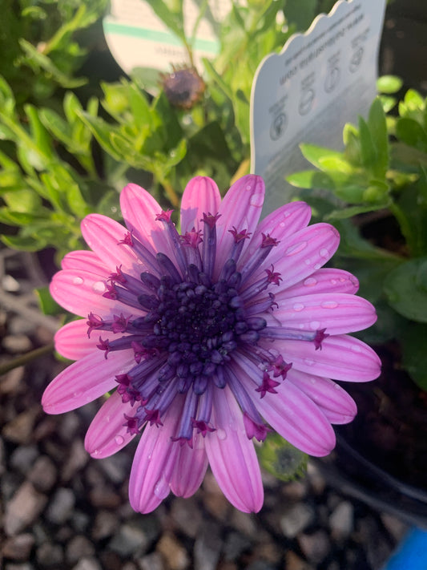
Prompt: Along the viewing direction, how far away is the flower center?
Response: Around 5.8 in.

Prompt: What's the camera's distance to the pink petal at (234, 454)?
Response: Around 5.5 in.

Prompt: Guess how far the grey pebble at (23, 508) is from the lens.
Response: Around 8.8 in.

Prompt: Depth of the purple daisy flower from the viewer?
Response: Around 5.7 in.

